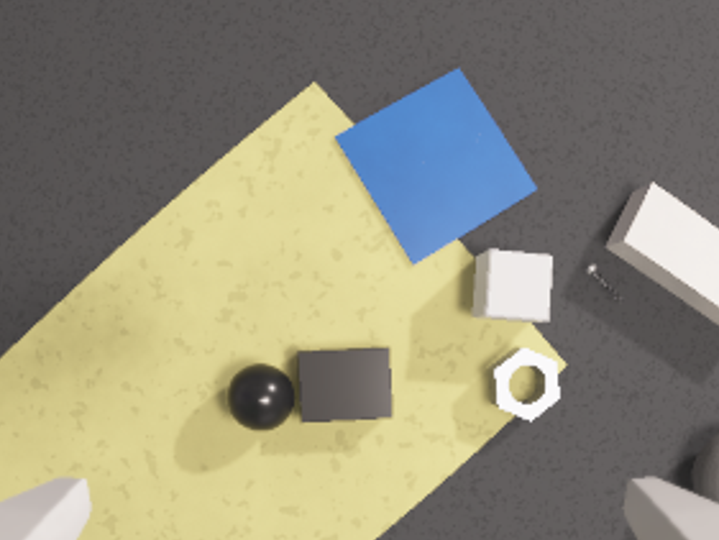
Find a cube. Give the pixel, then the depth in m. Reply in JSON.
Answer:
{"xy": [513, 285], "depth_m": 0.383}

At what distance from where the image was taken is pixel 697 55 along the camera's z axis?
0.446 meters

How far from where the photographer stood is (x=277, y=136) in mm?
424

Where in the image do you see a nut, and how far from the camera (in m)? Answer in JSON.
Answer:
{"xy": [541, 390], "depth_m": 0.405}

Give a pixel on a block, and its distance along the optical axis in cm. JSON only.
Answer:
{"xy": [344, 385], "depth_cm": 39.0}

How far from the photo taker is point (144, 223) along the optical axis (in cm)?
41.8

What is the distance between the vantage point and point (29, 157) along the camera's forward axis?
0.418 metres

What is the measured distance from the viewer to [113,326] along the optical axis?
16.09 inches

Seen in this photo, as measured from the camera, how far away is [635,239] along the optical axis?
398 millimetres

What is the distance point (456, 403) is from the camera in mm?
414

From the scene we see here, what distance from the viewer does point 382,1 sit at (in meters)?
0.438

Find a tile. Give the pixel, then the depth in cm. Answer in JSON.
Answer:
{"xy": [436, 165], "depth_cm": 42.4}

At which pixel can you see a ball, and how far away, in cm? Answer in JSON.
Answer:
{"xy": [259, 397], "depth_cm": 37.0}
